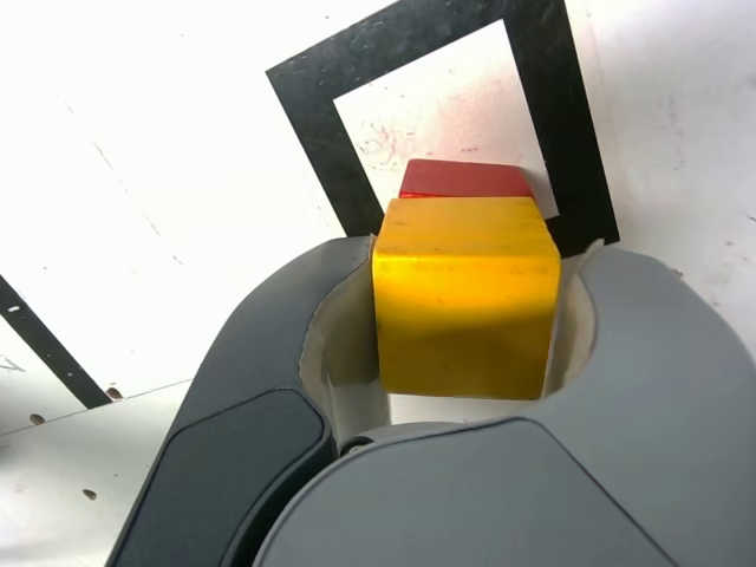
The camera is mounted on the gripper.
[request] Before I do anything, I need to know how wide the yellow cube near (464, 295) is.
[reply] 1.5 inches.
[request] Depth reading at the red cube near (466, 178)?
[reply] 5.9 inches.
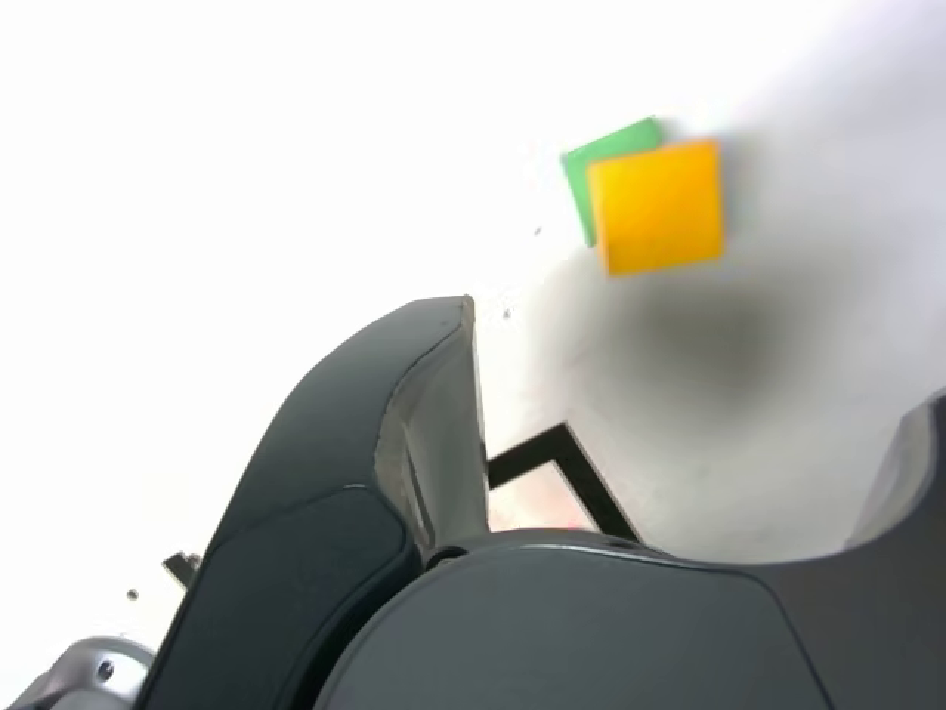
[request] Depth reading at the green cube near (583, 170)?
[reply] 9.2 inches.
